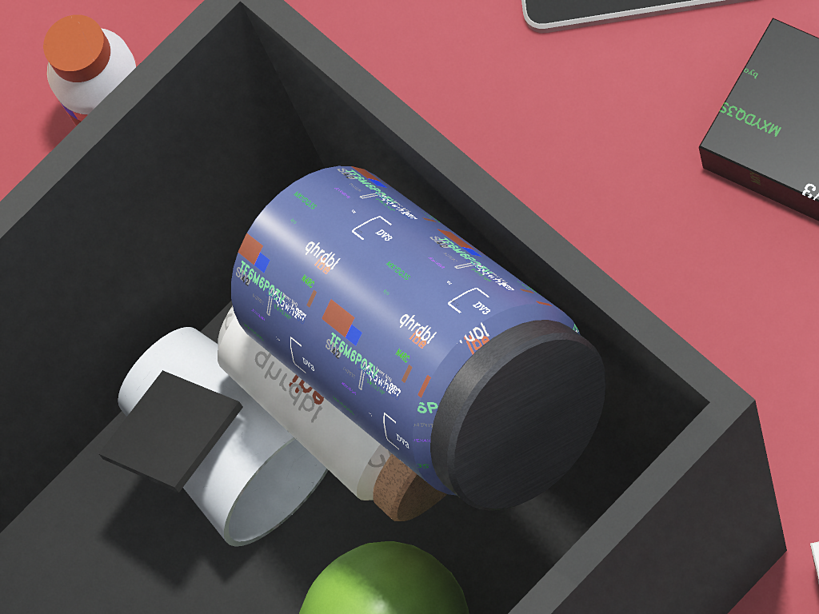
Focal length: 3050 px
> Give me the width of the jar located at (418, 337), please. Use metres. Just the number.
0.09
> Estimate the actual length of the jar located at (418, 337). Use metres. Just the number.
0.17
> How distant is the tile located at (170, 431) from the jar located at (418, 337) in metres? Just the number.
0.22
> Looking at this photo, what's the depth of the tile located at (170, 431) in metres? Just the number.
1.39
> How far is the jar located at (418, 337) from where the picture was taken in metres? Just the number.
1.20
